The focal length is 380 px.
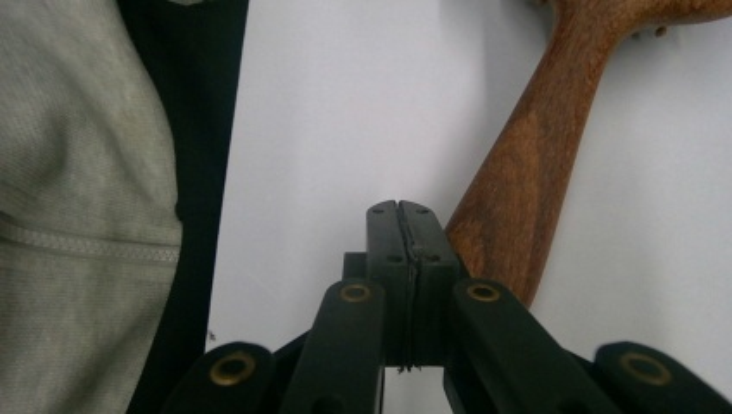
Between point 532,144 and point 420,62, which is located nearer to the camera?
point 532,144

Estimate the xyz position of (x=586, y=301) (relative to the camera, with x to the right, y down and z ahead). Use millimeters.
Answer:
(71, 30, 119)

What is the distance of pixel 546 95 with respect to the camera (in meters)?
0.10

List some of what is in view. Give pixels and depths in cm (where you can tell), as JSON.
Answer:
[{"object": "grey sleeve", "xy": [78, 216]}, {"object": "brush handle", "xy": [536, 156], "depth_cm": 10.2}]

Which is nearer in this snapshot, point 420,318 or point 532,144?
point 420,318

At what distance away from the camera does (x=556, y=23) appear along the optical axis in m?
0.11

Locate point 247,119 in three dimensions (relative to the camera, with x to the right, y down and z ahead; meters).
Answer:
(-0.044, -0.032, 0.139)

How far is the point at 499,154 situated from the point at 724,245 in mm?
84

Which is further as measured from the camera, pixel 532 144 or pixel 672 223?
pixel 672 223

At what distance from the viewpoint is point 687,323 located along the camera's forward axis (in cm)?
11.6

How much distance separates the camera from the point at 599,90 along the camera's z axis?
133 mm

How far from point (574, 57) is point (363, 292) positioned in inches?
3.51

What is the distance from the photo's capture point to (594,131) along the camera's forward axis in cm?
13.0

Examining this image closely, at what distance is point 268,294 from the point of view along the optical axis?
0.12 metres

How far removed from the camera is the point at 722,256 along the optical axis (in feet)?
0.39

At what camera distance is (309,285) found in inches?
4.93

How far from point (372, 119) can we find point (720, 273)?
12.4 cm

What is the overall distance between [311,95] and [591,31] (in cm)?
9.1
